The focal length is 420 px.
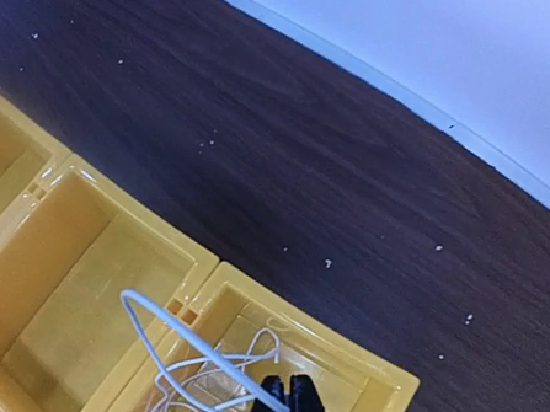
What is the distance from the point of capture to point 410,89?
0.377m

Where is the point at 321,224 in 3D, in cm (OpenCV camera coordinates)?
(3.5, 1.4, 30.9)

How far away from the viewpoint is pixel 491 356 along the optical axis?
0.263 meters

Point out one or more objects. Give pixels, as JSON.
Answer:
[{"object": "white cable", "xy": [202, 363]}]

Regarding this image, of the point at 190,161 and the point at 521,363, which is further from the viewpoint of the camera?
the point at 190,161

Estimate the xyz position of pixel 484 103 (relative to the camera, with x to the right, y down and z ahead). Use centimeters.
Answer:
(18.3, -8.6, 32.5)

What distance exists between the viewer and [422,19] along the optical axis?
0.311 metres

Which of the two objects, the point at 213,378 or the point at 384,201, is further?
the point at 384,201

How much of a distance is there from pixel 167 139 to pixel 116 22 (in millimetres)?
184

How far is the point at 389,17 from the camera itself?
33.3cm

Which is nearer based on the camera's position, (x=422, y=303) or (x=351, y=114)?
(x=422, y=303)

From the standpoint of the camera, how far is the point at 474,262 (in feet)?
0.967

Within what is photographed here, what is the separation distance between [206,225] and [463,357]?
21.1 cm

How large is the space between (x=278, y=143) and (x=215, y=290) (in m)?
0.167

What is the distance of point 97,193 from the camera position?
233 mm

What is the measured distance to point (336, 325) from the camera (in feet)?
0.906

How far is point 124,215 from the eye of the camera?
0.233 m
